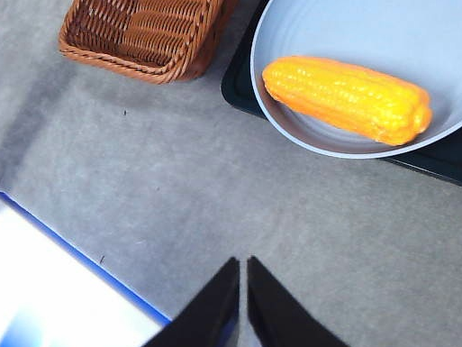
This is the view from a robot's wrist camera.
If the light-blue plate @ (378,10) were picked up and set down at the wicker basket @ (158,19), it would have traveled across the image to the left.
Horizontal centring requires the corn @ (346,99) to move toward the left.
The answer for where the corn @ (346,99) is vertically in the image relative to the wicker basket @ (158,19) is down.
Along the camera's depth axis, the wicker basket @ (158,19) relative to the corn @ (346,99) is farther.
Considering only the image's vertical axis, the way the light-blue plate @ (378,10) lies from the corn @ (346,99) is up.
